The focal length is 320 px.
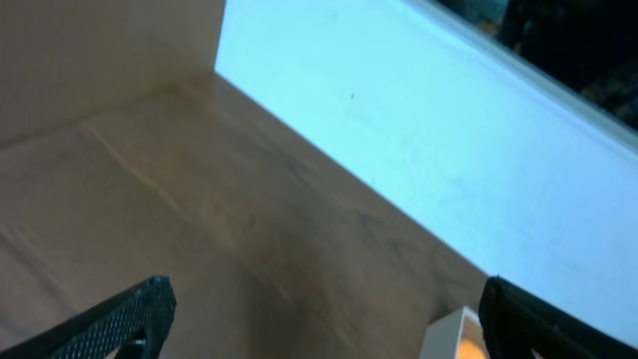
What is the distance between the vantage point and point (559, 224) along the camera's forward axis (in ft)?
1.97

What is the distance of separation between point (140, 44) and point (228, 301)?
0.50 meters

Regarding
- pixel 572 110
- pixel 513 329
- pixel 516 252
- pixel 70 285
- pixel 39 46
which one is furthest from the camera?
pixel 516 252

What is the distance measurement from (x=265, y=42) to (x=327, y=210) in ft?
1.30

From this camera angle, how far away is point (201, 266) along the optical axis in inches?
19.75

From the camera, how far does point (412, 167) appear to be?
689 mm

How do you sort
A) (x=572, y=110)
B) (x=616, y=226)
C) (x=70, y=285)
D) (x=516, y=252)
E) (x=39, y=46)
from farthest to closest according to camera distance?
(x=516, y=252), (x=616, y=226), (x=572, y=110), (x=39, y=46), (x=70, y=285)

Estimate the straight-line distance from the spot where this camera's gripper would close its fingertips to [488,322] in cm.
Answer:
4.7

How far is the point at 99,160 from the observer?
55.2cm

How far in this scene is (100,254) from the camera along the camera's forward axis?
0.46 m

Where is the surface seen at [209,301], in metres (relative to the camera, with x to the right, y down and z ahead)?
(-0.165, 0.179, 0.474)

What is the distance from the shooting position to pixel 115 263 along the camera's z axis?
0.46 meters

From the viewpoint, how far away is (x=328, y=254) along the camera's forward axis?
1.981 feet

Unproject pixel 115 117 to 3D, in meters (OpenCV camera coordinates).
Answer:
(-0.401, -0.122, 0.623)

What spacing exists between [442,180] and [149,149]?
0.58 metres

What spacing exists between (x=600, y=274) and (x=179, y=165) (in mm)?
826

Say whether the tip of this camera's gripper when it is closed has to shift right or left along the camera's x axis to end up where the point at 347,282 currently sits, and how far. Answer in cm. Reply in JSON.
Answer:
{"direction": "right", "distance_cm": 4.7}

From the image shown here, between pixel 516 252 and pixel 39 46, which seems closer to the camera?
pixel 39 46

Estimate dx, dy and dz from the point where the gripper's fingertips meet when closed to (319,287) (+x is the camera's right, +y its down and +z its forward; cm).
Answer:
(-0.3, 15.0, 45.8)

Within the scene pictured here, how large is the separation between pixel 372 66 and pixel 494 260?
0.49 meters

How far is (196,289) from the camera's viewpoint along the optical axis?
478 millimetres

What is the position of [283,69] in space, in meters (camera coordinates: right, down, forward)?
(-0.086, -0.249, 0.728)

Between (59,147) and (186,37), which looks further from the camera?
(186,37)

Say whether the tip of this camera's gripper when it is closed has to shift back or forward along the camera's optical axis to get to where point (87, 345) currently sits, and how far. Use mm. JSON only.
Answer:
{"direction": "back", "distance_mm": 29}

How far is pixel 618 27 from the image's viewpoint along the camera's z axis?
1.620ft

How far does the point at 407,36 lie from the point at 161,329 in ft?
1.94

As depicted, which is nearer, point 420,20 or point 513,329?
point 513,329
